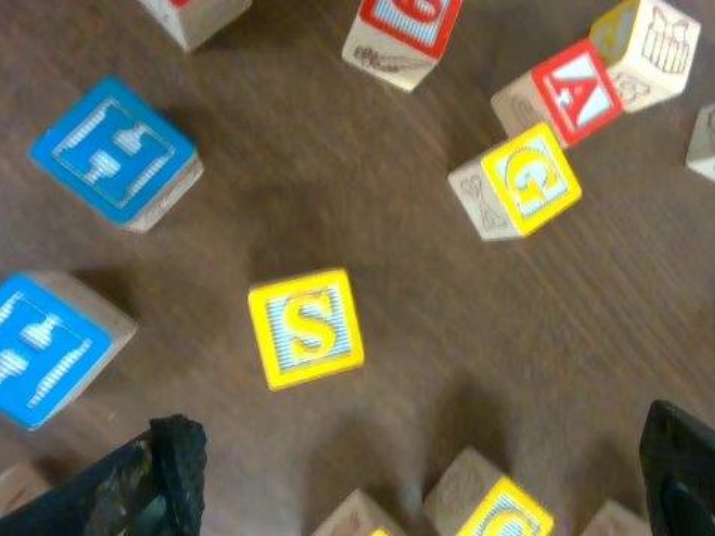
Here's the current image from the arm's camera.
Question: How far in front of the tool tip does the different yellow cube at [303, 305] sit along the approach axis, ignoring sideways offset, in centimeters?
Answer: Around 5.6 centimeters.

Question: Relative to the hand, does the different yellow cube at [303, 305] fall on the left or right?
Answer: Left.

